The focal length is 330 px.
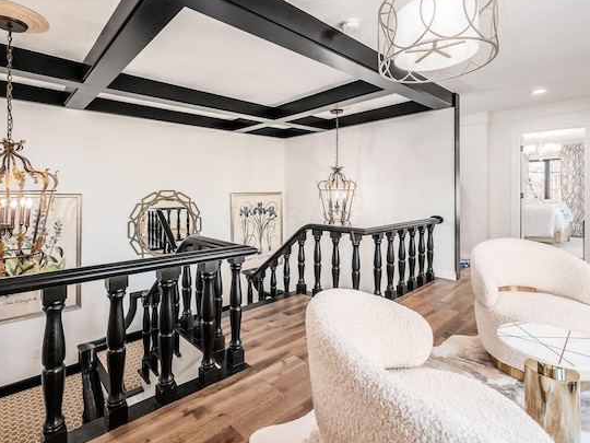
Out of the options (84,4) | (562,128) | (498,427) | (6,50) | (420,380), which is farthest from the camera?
(562,128)

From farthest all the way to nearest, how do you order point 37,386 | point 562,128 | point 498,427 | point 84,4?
1. point 562,128
2. point 37,386
3. point 84,4
4. point 498,427

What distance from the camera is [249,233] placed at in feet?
19.5

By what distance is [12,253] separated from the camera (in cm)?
370

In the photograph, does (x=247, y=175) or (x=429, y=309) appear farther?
(x=247, y=175)

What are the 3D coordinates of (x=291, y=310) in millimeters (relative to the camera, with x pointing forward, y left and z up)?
(3169, 36, -839)

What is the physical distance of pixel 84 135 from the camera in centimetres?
417

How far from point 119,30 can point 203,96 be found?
1.89 m

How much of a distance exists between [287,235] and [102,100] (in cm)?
380

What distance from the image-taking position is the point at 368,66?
2.71 m

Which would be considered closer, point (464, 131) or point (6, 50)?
point (6, 50)

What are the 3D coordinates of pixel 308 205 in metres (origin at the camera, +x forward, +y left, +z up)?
(6.13, -0.25, 0.31)

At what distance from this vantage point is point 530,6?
2.17m

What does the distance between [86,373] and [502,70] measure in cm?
487

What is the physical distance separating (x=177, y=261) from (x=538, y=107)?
17.7ft

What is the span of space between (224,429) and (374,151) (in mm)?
4392

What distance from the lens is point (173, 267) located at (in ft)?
5.63

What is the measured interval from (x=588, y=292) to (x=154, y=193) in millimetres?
4779

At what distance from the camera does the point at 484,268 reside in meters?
2.21

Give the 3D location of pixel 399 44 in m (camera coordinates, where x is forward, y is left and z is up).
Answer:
(1.50, -0.48, 0.81)

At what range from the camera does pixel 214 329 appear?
2.02m

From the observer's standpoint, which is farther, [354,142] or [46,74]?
[354,142]

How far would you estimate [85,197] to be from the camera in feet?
13.8
